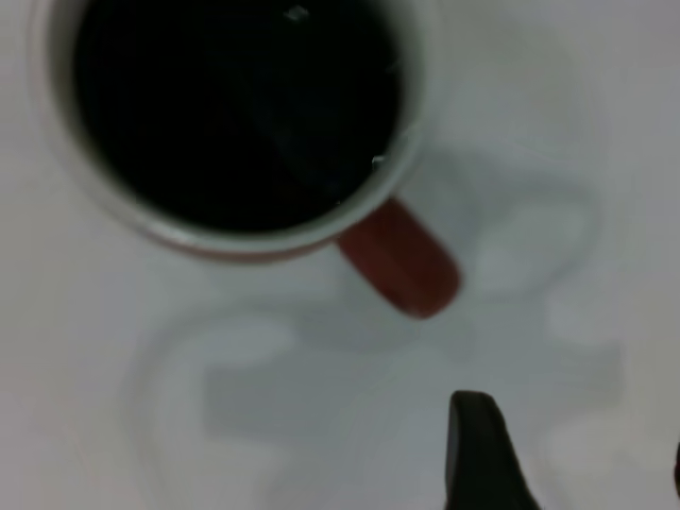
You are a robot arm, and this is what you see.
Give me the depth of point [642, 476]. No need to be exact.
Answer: The depth is 21 cm.
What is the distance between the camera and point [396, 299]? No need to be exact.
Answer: Its depth is about 19 cm.
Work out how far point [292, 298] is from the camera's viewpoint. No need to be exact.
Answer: Looks like 19 cm.
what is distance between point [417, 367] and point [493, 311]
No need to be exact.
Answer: Roughly 3 cm.
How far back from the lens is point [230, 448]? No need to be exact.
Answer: It's roughly 19 cm from the lens.
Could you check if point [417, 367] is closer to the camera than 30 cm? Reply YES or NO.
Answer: YES.
